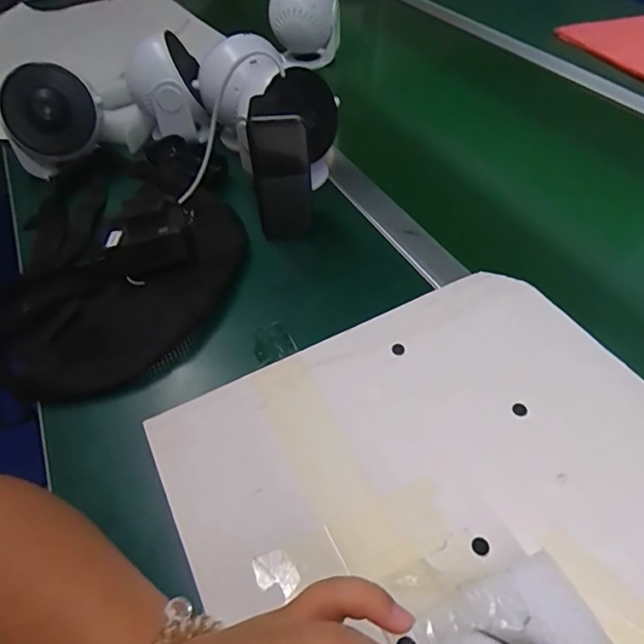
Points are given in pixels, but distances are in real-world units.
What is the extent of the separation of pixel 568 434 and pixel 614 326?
1.211 meters

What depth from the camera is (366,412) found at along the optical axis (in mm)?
379

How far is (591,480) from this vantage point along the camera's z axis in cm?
33.5

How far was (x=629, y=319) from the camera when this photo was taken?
135.0cm

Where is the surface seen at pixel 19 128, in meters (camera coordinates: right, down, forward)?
(-0.346, -0.221, 0.561)

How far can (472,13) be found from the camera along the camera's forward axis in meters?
1.208

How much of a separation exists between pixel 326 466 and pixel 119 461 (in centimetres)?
15.0

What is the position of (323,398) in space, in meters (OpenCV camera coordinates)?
(0.001, 0.059, 0.386)

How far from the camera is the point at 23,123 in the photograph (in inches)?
21.94

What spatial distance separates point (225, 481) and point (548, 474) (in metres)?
0.218

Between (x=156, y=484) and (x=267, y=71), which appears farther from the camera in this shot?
(x=267, y=71)

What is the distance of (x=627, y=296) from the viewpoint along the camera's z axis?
4.403 feet

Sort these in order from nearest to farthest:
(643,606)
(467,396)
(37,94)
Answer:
1. (643,606)
2. (467,396)
3. (37,94)

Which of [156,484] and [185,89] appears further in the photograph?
[185,89]

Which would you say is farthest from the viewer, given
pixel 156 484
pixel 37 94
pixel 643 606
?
pixel 37 94

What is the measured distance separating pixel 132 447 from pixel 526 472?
0.280 metres

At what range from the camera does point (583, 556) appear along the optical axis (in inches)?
11.97

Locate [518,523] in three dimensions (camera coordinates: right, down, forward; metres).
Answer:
(0.124, 0.127, 0.319)

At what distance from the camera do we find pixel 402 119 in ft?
5.577

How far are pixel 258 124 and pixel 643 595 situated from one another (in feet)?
1.401

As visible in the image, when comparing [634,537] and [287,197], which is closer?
[634,537]

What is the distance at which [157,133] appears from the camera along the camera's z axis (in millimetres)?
648

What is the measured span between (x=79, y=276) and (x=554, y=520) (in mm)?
441
